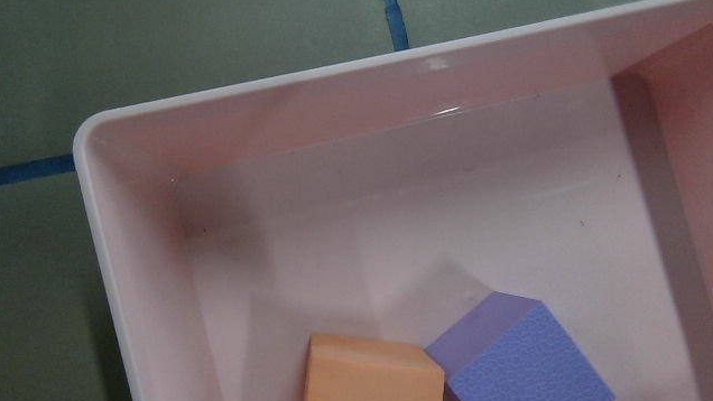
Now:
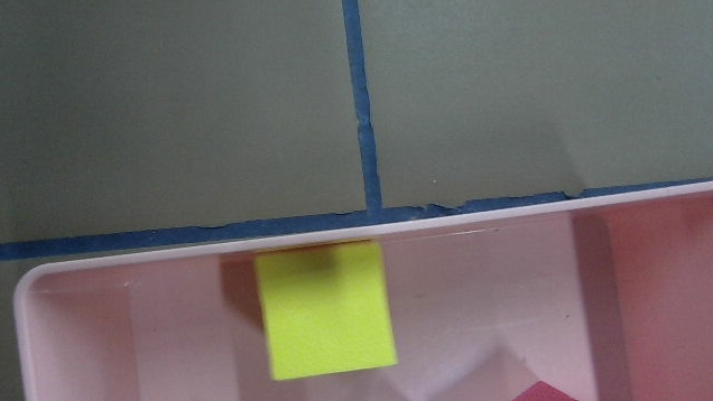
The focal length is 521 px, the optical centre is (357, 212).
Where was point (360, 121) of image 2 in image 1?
[386, 2]
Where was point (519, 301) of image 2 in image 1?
[569, 166]
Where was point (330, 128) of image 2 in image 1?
[356, 11]
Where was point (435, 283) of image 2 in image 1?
[482, 156]
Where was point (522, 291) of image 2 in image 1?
[571, 155]
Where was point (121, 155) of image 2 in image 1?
[150, 58]
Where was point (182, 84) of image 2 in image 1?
out of view
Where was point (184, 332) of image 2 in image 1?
[235, 228]
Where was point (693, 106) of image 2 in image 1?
out of view
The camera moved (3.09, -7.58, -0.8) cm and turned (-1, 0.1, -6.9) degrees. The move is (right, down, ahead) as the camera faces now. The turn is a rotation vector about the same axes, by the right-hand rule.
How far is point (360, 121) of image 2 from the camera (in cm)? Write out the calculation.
Match in image 1: (386, 2)
Lens distortion: small
With the camera's turn undone = (386, 2) rotated by (1, -0.1, 6.9) degrees = (411, -4)
Shift in y = -4 - 121 = -125 px
Pixels from centre = -4 - 212 = -216 px
Depth = (focal length · move down - pixels from centre · move ahead) / shift = (521 · (-7.58) - (-216) · (-0.8)) / (-125) = (-3949.18 - 172.8) / (-125) = -4121.98 / (-125) = 33.0 cm
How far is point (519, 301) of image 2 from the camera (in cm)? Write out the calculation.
Match in image 1: (569, 166)
Lens distortion: small
With the camera's turn undone = (569, 166) rotated by (1, -0.1, 6.9) degrees = (573, 183)
Shift in y = 183 - 301 = -118 px
Pixels from centre = 183 - 212 = -29 px
Depth = (focal length · move down - pixels from centre · move ahead) / shift = (521 · (-7.58) - (-29) · (-0.8)) / (-118) = (-3949.18 - 23.2) / (-118) = -3972.38 / (-118) = 33.7 cm
